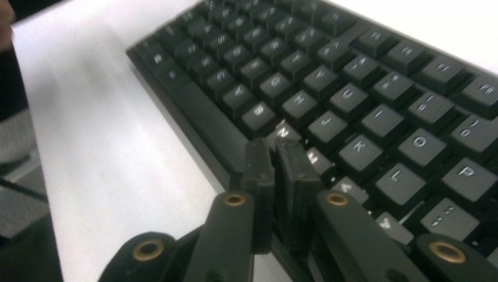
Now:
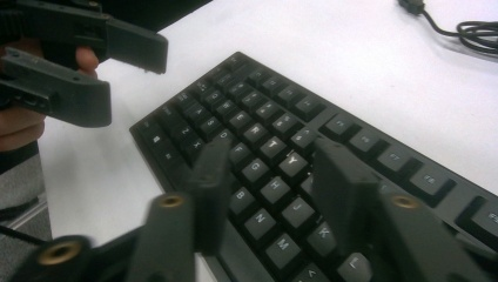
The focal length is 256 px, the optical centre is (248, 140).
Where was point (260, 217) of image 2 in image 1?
[282, 132]
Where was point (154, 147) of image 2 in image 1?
[155, 67]
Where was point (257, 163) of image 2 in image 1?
[278, 78]
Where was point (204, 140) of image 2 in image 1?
[215, 58]
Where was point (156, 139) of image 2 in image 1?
[157, 58]
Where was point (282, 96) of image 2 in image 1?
[305, 11]
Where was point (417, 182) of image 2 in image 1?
[472, 93]
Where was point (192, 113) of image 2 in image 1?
[198, 31]
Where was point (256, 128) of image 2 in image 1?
[275, 43]
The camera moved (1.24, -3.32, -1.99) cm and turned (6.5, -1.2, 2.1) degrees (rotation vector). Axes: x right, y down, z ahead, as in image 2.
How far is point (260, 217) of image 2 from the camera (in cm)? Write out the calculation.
Match in image 1: (282, 132)
Lens distortion: small
Corrected for the turn = (282, 132) rotated by (-6.5, 1.2, -2.1) degrees = (288, 160)
Disparity in y = 160 - 217 = -57 px
Pixels from centre = 160 - 140 = 20 px
Depth = (focal length × move down - pixels from centre × move ahead) / disparity = (256 × (-3.32) - 20 × (-1.99)) / (-57) = (-849.92 - (-39.8)) / (-57) = -810.12 / (-57) = 14.2 cm
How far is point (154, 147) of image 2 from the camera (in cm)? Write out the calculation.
Match in image 1: (155, 67)
Lens distortion: small
Corrected for the turn = (155, 67) rotated by (-6.5, 1.2, -2.1) degrees = (161, 101)
Disparity in y = 101 - 147 = -46 px
Pixels from centre = 101 - 140 = -39 px
Depth = (focal length × move down - pixels from centre × move ahead) / disparity = (256 × (-3.32) - (-39) × (-1.99)) / (-46) = (-849.92 - 77.61) / (-46) = -927.53 / (-46) = 20.2 cm
